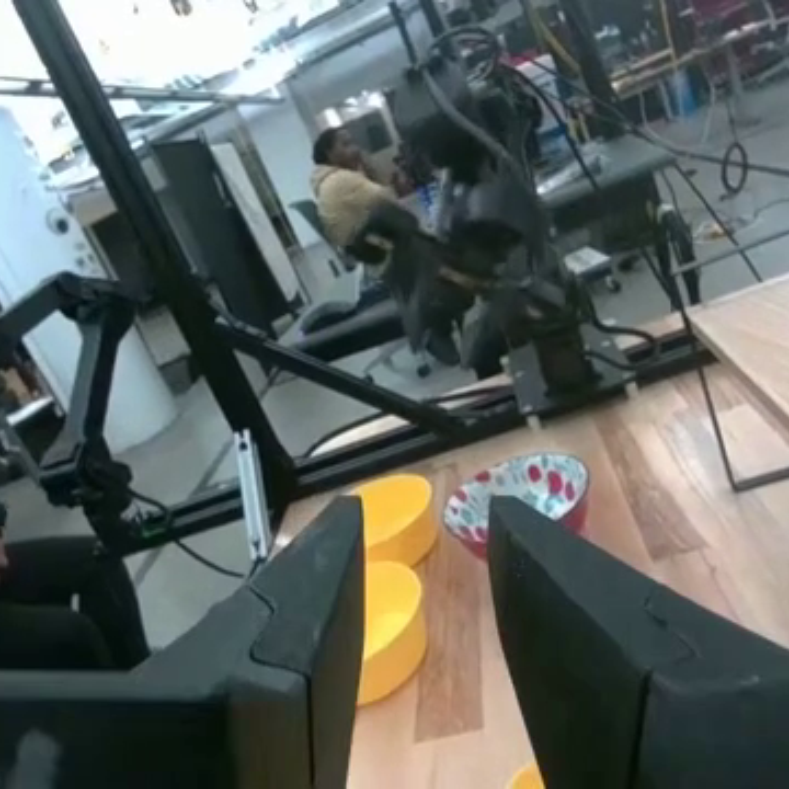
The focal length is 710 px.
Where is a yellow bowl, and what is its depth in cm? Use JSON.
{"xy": [395, 632], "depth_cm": 48.7}
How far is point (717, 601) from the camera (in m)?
0.452
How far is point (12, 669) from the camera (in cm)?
156.4
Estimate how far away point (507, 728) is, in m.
0.432
